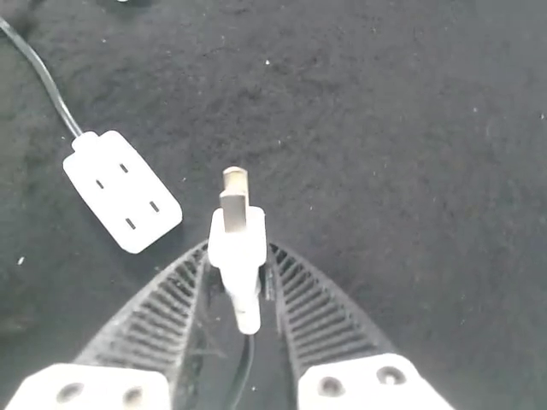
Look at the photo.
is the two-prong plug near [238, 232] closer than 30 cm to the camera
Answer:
yep
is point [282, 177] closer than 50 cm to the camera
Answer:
yep
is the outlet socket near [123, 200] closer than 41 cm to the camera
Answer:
yep
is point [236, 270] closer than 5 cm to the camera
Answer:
nope
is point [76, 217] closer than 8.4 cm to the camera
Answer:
nope
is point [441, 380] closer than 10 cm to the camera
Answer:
nope
